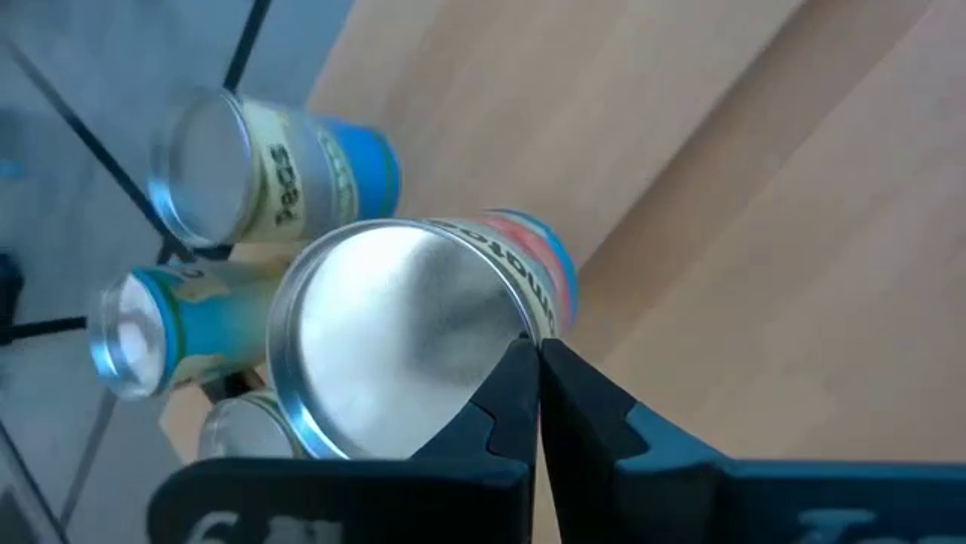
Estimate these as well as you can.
The true length of the mid-table can at 273,173, not its pixel size, is 115 mm.
For the mid-table can at 273,173, the width is 58 mm.
